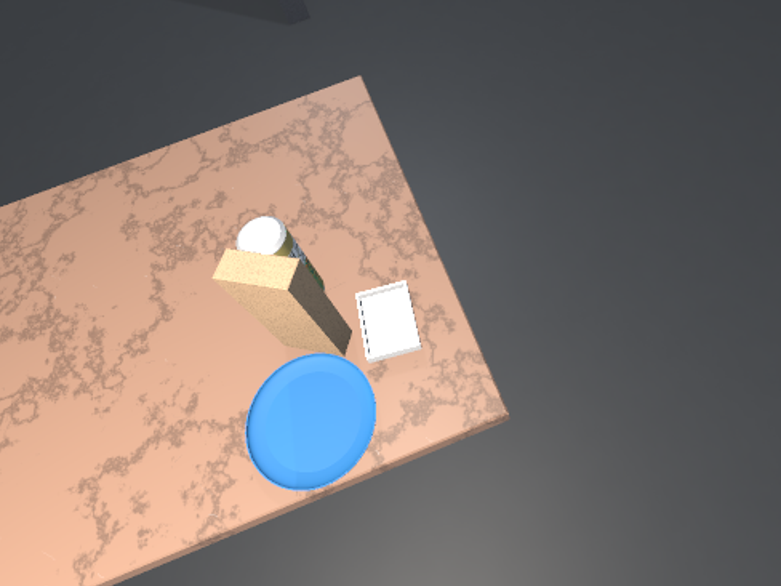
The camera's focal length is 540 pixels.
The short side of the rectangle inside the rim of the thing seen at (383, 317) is 5 cm.
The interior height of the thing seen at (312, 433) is 1 cm.
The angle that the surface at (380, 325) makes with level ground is 0°.
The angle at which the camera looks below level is 61°.
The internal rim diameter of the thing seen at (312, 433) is 14 cm.
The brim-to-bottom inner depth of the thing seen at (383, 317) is 1 cm.
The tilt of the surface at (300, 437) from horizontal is 0°.
